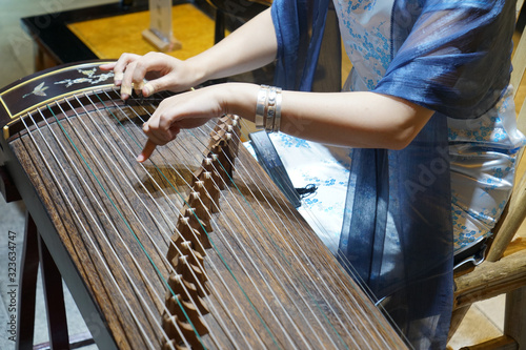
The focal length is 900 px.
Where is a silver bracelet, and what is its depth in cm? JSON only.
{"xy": [278, 111], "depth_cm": 121.6}
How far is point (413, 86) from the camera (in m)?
1.165
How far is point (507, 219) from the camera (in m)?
1.372
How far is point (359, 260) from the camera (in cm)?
136.4
